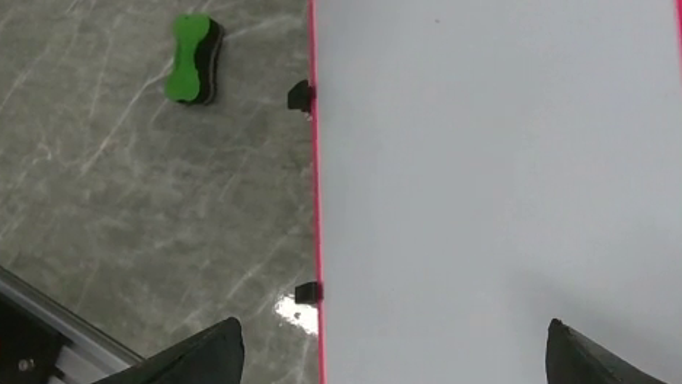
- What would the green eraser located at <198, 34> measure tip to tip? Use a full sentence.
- The estimated length of the green eraser located at <198, 34> is 7.7 cm.
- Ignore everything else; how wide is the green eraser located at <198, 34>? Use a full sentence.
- The green eraser located at <198, 34> is roughly 3.2 cm across.
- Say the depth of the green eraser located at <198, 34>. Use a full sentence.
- The green eraser located at <198, 34> lies at roughly 46.6 cm from the camera.
